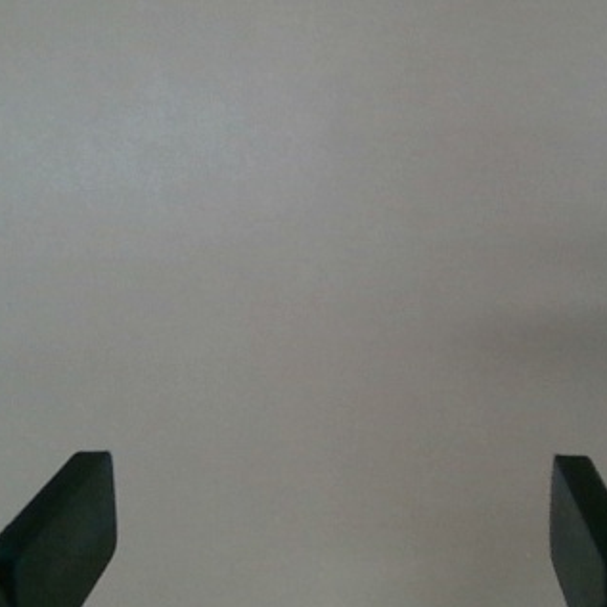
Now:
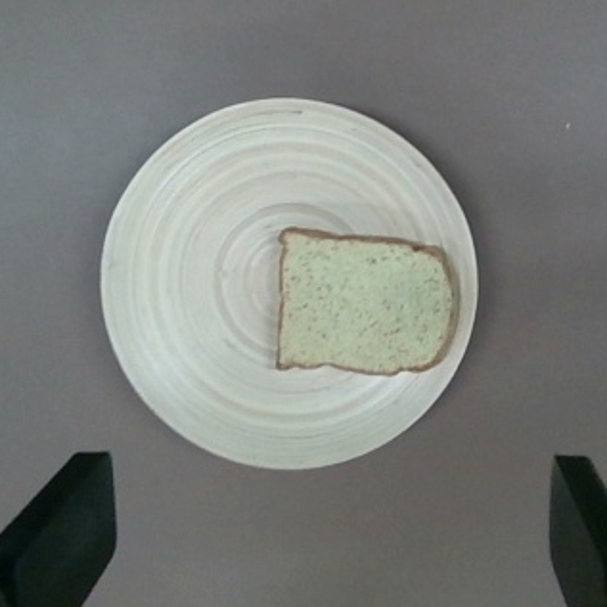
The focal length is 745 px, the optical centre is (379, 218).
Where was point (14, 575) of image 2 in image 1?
on the gripper
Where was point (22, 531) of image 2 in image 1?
on the gripper
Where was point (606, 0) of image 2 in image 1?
out of view
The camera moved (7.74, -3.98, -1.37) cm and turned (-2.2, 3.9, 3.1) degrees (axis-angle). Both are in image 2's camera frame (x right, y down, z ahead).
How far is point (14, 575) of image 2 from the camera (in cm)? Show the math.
Match in image 1: it moves with the camera, so can't triangulate
Depth by eye: about 11.3 cm
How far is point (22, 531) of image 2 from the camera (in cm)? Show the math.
Match in image 1: it moves with the camera, so can't triangulate
Depth by eye: about 11.8 cm
